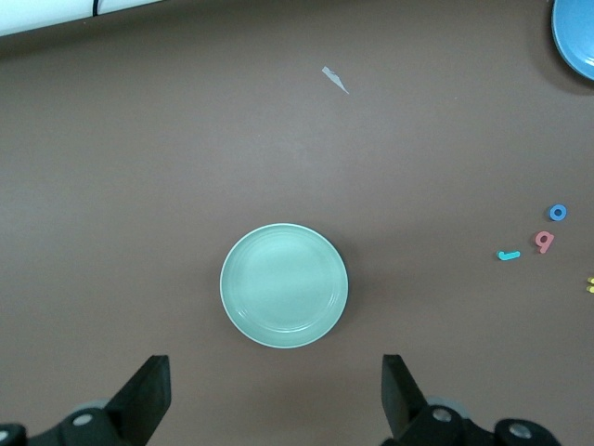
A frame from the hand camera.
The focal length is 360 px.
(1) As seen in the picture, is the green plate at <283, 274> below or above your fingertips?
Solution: The green plate at <283, 274> appears above the fingertips in the picture.
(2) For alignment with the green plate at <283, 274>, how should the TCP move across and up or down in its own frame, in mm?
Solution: Move the gripper 16 millimeters left and 49 millimeters down.
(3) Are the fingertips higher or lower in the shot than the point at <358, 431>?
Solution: The fingertips are higher in the shot.
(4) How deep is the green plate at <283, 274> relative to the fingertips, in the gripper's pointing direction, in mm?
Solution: 406 millimeters ahead.
